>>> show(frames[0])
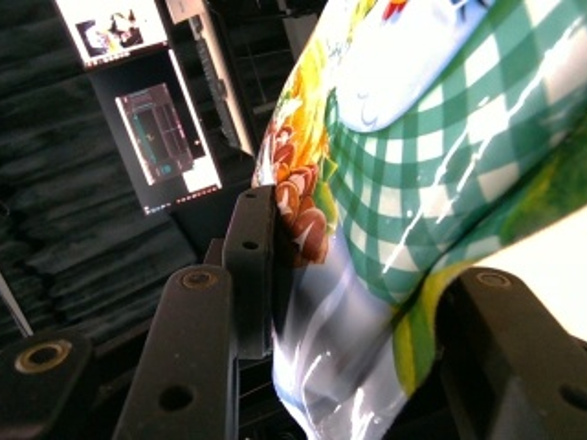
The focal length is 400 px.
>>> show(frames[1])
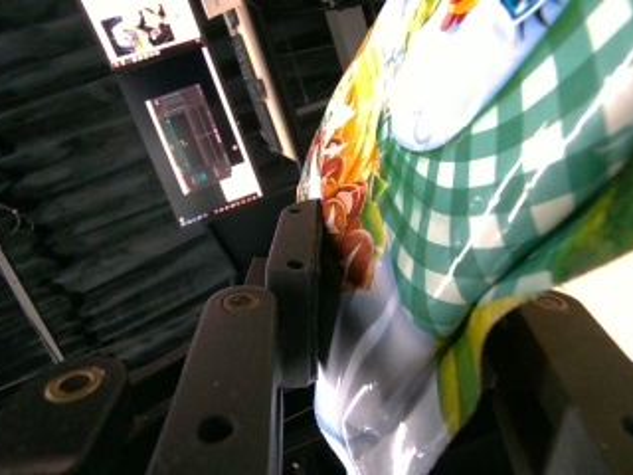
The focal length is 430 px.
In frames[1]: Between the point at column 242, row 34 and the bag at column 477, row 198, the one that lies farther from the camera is the point at column 242, row 34.
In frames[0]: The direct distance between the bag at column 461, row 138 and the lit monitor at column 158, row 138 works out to 1.673 m.
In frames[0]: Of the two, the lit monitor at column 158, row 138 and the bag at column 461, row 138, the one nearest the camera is the bag.
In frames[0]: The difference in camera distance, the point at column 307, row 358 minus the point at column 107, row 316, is -2.103 m.
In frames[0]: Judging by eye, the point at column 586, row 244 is 0.298 m from the camera.
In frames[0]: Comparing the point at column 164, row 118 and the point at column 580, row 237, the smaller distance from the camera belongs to the point at column 580, row 237.
